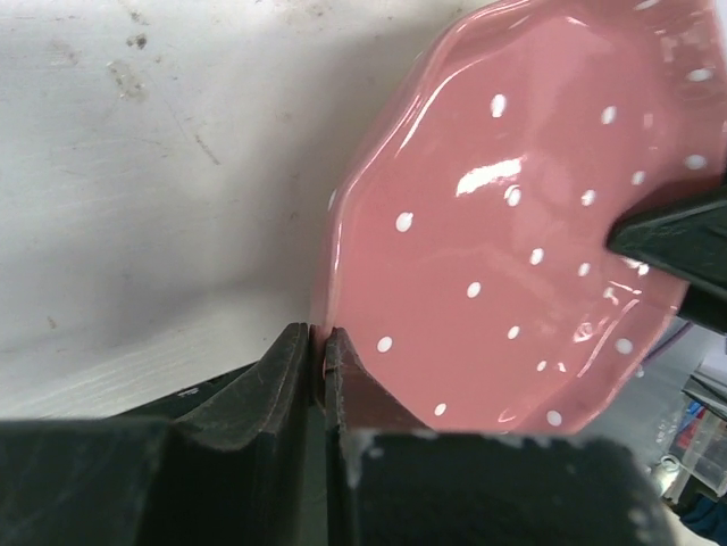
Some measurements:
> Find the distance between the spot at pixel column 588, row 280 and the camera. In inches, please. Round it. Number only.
9
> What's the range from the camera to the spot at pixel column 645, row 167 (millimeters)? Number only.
210
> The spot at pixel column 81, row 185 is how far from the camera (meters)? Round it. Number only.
0.13
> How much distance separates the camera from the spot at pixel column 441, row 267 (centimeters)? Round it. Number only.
18
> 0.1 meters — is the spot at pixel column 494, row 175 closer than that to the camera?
No.
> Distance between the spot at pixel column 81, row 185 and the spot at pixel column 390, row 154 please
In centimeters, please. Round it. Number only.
9
